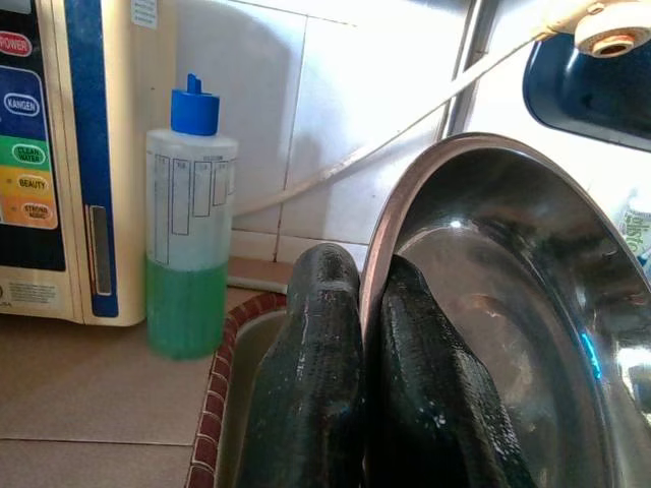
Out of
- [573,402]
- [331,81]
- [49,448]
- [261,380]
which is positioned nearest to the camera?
[261,380]

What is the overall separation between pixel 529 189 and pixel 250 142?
332mm

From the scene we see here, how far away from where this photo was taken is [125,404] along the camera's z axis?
0.893ft

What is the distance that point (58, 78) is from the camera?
23.8cm

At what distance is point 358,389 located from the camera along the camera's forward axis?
2.27 inches

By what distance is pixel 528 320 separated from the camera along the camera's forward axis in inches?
7.37

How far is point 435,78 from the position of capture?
1.439ft

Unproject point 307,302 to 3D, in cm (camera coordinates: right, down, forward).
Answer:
(-0.4, 1.0, 7.1)

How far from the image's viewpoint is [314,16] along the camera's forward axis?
15.94 inches

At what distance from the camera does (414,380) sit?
6.0 centimetres

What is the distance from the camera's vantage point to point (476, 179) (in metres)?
0.16

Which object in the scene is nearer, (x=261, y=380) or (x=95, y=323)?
(x=261, y=380)

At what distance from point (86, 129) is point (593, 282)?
29.3 cm

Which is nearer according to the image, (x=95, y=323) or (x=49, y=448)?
(x=49, y=448)

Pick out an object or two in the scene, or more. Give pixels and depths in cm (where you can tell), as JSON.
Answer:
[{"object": "bowl", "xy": [488, 306], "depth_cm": 17.7}, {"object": "water machine", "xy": [61, 154]}]

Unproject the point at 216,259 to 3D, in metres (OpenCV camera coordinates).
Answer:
(-0.083, 0.013, 0.300)

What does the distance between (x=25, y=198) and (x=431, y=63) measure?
386 mm

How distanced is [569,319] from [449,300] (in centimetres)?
7.6
